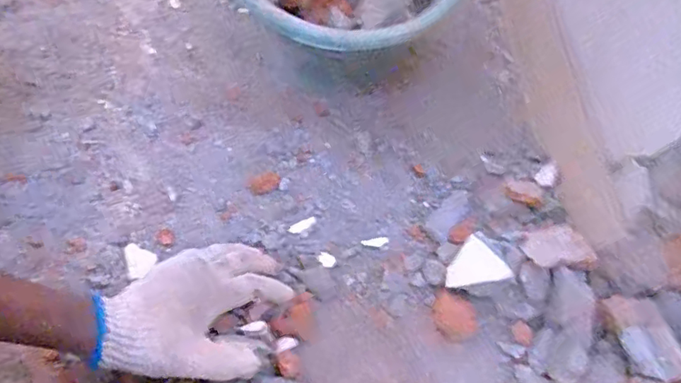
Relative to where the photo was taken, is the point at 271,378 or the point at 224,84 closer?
the point at 271,378

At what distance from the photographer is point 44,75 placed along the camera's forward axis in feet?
2.153

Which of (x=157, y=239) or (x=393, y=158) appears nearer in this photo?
(x=157, y=239)

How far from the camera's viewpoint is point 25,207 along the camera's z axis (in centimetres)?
57.9

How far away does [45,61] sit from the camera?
0.664m

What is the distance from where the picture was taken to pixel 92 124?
2.072ft

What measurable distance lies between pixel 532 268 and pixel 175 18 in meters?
0.544

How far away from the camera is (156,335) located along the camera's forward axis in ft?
1.483

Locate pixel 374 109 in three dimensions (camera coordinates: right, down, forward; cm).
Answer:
(4.3, -10.4, 68.7)

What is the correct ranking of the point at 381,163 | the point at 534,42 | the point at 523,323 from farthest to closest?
1. the point at 534,42
2. the point at 381,163
3. the point at 523,323

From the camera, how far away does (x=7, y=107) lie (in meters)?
0.626

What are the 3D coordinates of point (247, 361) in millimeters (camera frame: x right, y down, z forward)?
(-80, 147, 462)

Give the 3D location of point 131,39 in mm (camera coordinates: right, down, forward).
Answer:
(-274, -200, 699)

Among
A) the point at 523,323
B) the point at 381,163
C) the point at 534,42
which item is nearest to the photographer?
the point at 523,323

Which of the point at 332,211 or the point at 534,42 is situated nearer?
the point at 332,211

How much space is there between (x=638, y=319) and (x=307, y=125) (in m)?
0.409

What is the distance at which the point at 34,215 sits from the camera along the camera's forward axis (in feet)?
1.894

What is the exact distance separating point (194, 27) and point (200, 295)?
15.59 inches

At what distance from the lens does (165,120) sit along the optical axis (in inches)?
25.42

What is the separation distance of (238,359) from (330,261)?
16.2 centimetres

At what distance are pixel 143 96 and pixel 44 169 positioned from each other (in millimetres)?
143

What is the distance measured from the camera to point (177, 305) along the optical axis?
1.547 feet

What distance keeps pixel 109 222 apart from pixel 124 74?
0.204 metres
